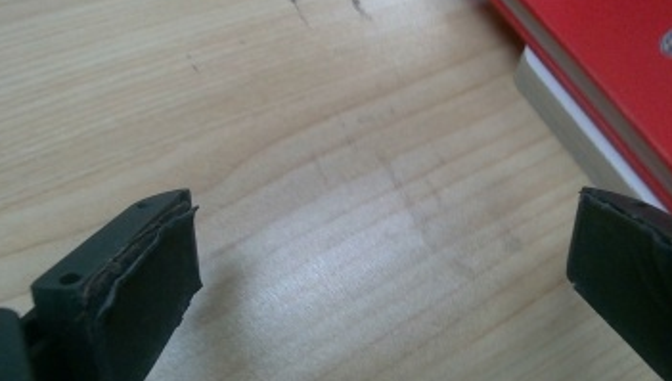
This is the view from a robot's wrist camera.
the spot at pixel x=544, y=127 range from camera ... 13 centimeters
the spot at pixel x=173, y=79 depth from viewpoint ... 14 centimeters
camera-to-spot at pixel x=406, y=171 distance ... 13 centimeters
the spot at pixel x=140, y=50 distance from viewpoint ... 14 centimeters
